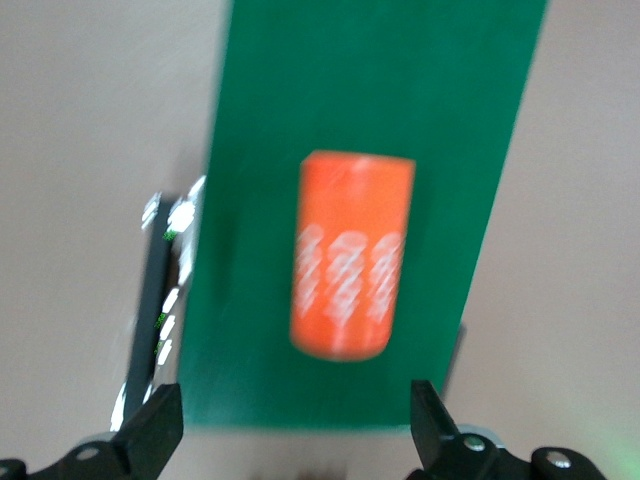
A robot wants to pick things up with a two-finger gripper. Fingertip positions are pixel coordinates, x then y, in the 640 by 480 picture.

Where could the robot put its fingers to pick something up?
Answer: [[275, 263], [412, 268]]

